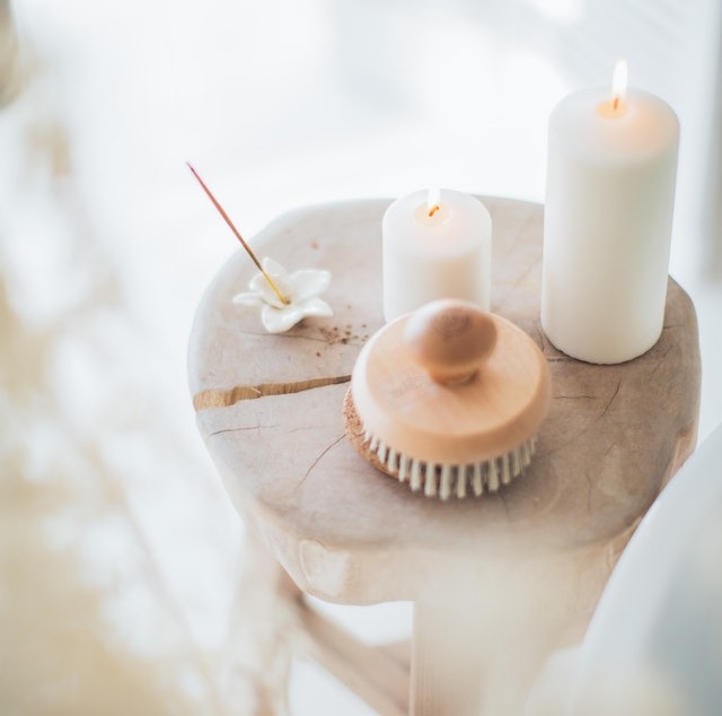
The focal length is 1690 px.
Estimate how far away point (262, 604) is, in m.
1.21
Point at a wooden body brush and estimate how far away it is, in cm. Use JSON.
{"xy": [448, 399], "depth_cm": 85.5}
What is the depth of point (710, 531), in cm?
72.6
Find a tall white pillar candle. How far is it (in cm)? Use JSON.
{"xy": [607, 224], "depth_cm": 89.8}
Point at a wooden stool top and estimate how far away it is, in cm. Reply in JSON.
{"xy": [360, 500], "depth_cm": 89.3}
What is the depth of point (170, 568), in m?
1.27
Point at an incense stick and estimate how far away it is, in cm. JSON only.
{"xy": [238, 235], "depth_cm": 95.8}
